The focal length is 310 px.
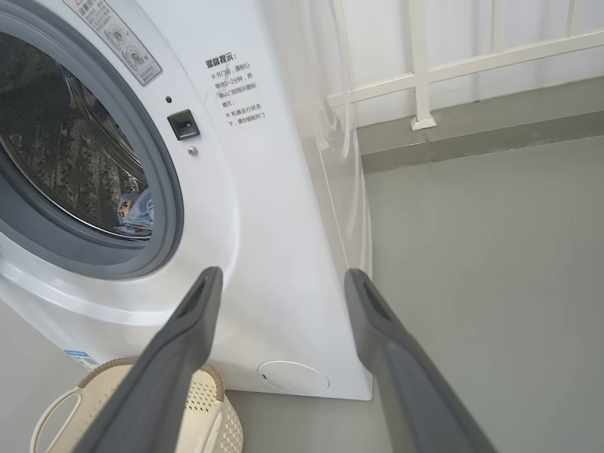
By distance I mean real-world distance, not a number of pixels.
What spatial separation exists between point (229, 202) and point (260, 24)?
0.149 m

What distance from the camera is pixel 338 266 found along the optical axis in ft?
1.017

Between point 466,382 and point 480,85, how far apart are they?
0.933 metres

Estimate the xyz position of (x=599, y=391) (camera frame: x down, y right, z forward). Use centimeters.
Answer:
(21.1, 38.2, 40.8)

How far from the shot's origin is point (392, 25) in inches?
34.31

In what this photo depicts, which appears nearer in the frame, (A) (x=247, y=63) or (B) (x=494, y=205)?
(A) (x=247, y=63)

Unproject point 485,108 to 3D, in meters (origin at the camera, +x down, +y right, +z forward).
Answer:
(-0.377, 0.584, 1.023)

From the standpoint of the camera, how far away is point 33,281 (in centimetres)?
42.9

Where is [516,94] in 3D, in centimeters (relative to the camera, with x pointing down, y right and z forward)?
(-42.5, 68.6, 102.9)

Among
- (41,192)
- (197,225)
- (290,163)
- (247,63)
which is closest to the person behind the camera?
(247,63)

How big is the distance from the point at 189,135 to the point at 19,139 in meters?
0.377

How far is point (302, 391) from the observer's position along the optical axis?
1.520 feet

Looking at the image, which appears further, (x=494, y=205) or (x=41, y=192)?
(x=494, y=205)

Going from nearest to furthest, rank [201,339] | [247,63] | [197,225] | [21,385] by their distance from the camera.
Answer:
[201,339], [247,63], [197,225], [21,385]

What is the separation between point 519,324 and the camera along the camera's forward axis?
20.14 inches

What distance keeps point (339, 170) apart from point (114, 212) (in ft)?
1.426

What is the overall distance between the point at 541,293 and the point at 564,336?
0.285 ft

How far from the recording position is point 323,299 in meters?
0.330

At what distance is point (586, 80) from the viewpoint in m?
0.979

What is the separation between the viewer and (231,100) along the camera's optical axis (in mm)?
213

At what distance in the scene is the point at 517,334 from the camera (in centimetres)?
49.9

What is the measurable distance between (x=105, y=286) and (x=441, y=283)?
0.587m

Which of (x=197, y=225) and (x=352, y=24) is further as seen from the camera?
(x=352, y=24)
